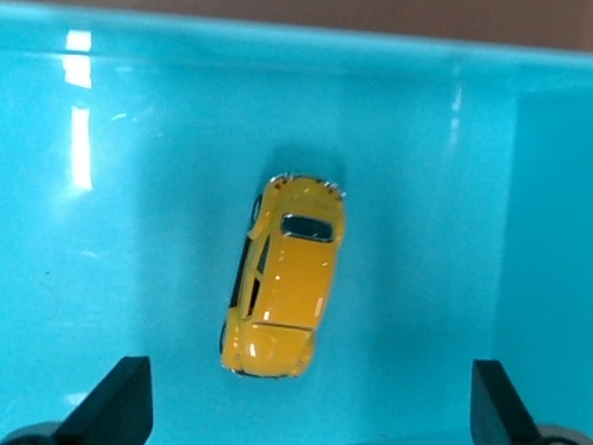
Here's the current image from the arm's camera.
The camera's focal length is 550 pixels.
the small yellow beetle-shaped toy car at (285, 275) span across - 4.3 cm.
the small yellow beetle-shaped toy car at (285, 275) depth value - 24.4 cm.
